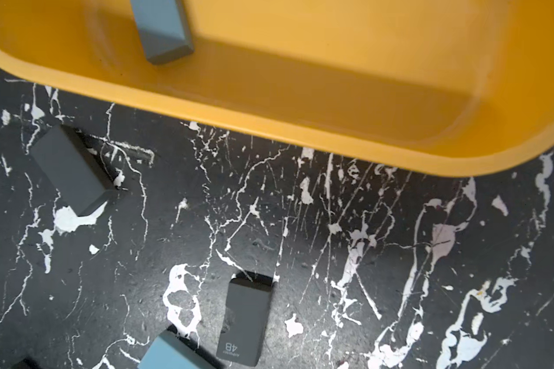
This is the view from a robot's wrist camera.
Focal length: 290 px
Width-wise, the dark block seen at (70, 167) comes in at 27 mm.
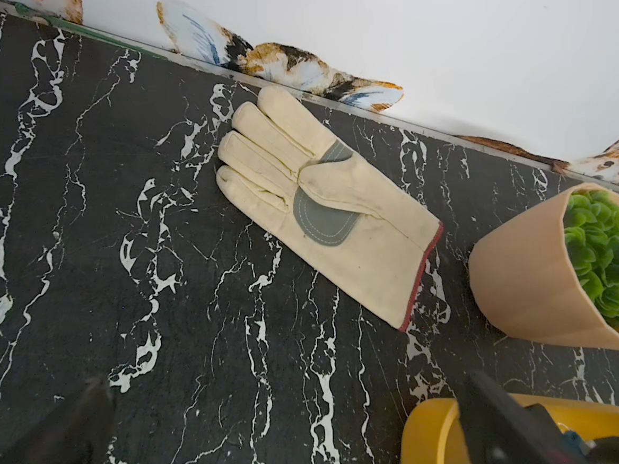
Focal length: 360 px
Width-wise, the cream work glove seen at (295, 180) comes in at 124 mm.
